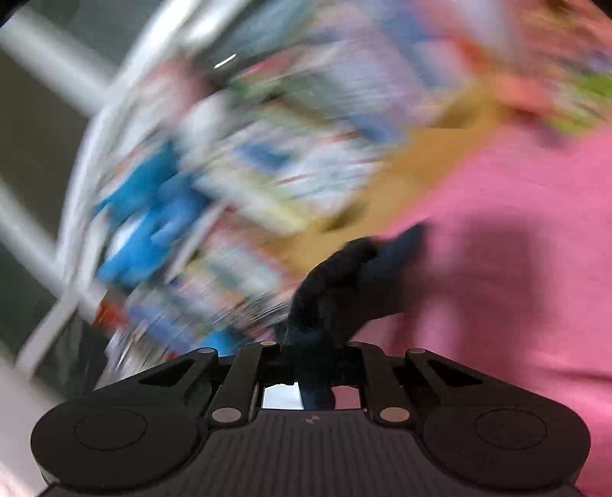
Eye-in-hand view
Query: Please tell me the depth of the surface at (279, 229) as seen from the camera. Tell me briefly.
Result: Maybe 49.2 centimetres.
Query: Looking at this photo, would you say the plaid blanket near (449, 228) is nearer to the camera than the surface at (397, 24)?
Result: I don't see the plaid blanket anywhere in the frame.
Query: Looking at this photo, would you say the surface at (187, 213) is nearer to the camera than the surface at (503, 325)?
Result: No.
